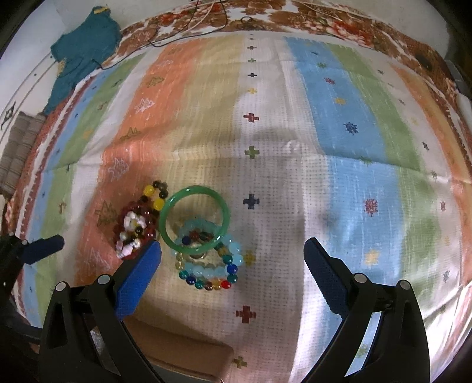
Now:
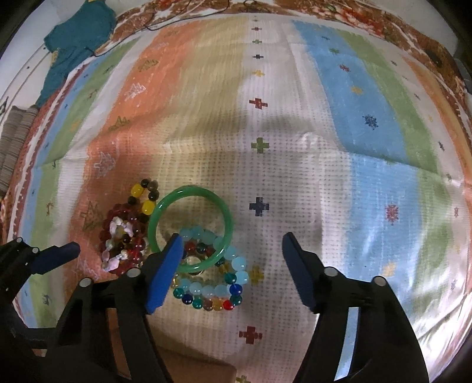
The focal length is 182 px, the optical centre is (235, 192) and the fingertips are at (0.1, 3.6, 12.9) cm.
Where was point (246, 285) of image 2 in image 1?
[241, 266]
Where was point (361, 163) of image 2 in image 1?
[338, 164]
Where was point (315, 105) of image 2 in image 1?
[300, 117]
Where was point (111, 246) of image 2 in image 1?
[124, 237]
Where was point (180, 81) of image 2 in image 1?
[184, 97]
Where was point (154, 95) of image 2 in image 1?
[161, 109]
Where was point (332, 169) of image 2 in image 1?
[312, 170]
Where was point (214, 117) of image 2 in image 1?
[214, 129]
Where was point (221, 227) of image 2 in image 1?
[220, 219]
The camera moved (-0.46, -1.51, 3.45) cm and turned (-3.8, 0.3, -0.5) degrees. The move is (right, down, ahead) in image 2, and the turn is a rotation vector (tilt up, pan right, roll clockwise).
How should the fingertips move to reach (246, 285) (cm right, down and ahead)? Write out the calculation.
Same point in image 1: (241, 266)
Lens distortion: too large to triangulate
Depth ≈ 13.4 cm
Right of the camera ≈ 0.9 cm
Down from the camera ≈ 7.5 cm
From the fingertips = (right, down, depth) - fingertips = (0.9, 7.5, 13.4) - (0.1, 3.6, 12.9) = (0.8, 3.9, 0.5) cm
Is that point where the fingertips would close? no
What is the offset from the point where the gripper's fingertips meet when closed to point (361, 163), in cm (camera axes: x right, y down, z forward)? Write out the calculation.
Same point in image 1: (338, 164)
Lens distortion: too large to triangulate
Depth ≈ 14.2 cm
Right of the camera ≈ 12.0 cm
Down from the camera ≈ -2.8 cm
From the fingertips = (right, down, depth) - fingertips = (12.0, -2.8, 14.2) - (0.1, 3.6, 12.9) = (11.9, -6.4, 1.3) cm
Is that point where the fingertips would close? no
